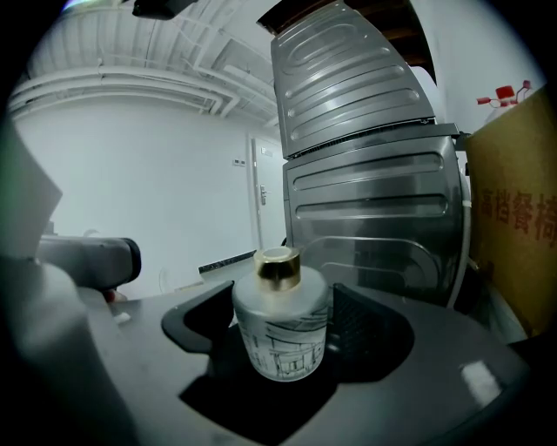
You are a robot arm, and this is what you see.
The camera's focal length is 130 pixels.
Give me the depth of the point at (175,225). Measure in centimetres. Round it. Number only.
124
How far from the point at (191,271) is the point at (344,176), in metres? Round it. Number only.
1.79
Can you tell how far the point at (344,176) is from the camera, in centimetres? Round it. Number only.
31
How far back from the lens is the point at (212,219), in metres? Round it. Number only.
1.58
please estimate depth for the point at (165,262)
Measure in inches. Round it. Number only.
45
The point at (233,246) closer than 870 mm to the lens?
No.
